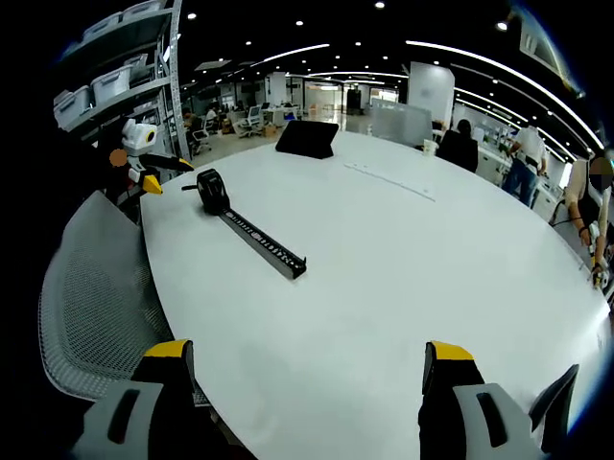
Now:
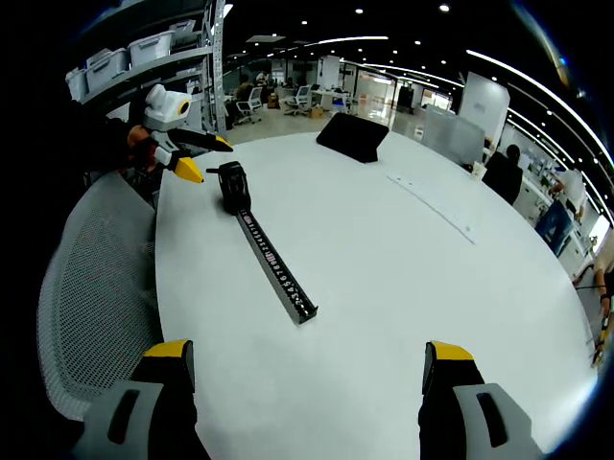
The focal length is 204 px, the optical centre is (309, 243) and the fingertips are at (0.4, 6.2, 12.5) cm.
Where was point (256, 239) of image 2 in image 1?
[241, 226]
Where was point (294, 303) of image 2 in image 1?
[284, 262]
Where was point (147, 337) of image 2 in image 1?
[152, 323]
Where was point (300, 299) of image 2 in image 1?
[289, 258]
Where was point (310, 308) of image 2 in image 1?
[299, 262]
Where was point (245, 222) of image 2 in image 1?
[227, 217]
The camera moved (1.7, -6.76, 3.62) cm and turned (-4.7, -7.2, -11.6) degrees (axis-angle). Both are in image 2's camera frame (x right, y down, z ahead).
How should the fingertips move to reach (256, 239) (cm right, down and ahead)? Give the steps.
In image 1: (241, 226)
Lens distortion: small
With the camera's turn undone = (241, 226) rotated by (4.7, 7.2, 11.6) degrees = (274, 199)
Parallax in y = 199 - 239 = -40 px
Pixels from centre = 199 - 243 = -44 px
Depth = (focal length · move down - pixels from centre · move ahead) / parallax = (204 · (-6.76) - (-44) · 3.62) / (-40) = (-1379.04 - (-159.28)) / (-40) = -1219.76 / (-40) = 30.5 cm
Right of the camera ≈ -8.1 cm
Down from the camera ≈ -0.7 cm
From the fingertips = (right, down, depth) - fingertips = (-8.1, -0.7, 30.5) - (0.4, 6.2, 12.5) = (-8.5, -6.9, 18.0) cm
Would closing now pinch that exact spot? no
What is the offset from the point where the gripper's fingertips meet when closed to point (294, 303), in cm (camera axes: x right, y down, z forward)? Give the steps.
In image 1: (284, 262)
Lens distortion: small
With the camera's turn undone = (284, 262) rotated by (4.7, 7.2, 11.6) degrees = (308, 242)
Parallax in y = 242 - 303 = -61 px
Pixels from centre = 242 - 243 = -1 px
Depth = (focal length · move down - pixels from centre · move ahead) / parallax = (204 · (-6.76) - (-1) · 3.62) / (-61) = (-1379.04 - (-3.62)) / (-61) = -1375.42 / (-61) = 22.5 cm
Right of the camera ≈ -1.8 cm
Down from the camera ≈ 6.9 cm
From the fingertips = (right, down, depth) - fingertips = (-1.8, 6.9, 22.5) - (0.4, 6.2, 12.5) = (-2.2, 0.7, 10.0) cm
Would closing now pinch that exact spot? no
